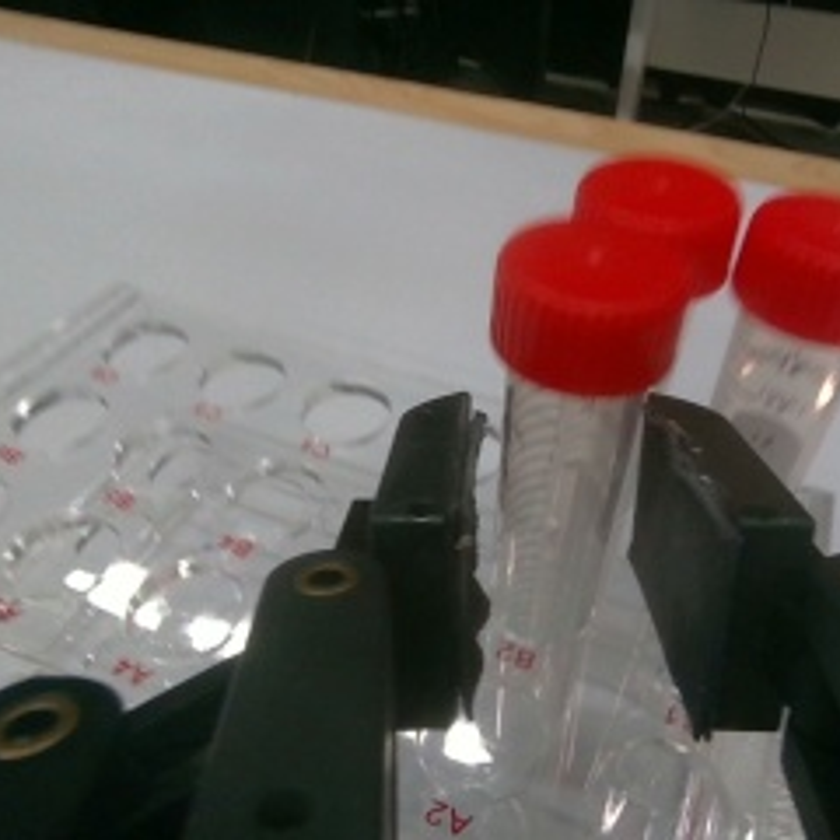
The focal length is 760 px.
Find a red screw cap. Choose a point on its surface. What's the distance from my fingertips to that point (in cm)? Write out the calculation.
Where the fingertips would meet: pixel (542, 463), depth: about 11.2 cm
Red screw cap: pixel (659, 197), depth: about 9.2 cm
Ahead = object depth - fingertip depth = 9.2 - 11.2 = -2.0 cm
Right of the fingertips: about 1.3 cm
Down from the fingertips: about -3.3 cm
Distance = sqrt(ahead^2 + right^2 + down^2) = sqrt((-2.0)^2 + 1.3^2 + (-3.3)^2) = 4.1 cm
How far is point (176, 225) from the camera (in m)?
0.332
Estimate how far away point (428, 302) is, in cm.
29.6
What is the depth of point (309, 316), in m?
0.287
